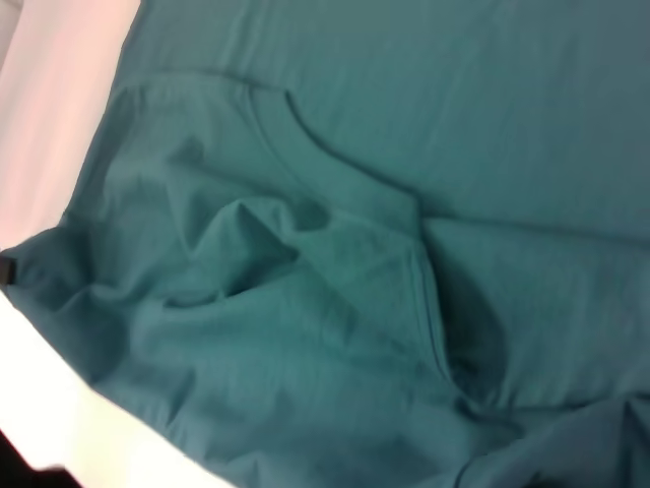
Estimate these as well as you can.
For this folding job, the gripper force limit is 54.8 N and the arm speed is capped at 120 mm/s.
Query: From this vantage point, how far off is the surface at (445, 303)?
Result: 28.6 centimeters.
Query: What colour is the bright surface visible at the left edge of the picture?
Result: white to pale pink
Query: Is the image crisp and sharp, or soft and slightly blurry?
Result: soft and slightly blurry
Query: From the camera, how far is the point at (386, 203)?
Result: 32.2 centimeters.
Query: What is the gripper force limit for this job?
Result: 54.8 N
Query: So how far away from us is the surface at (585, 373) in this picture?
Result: 23.9 centimeters.
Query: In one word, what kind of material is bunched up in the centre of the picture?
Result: fabric
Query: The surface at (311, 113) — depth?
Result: 38.3 centimeters.
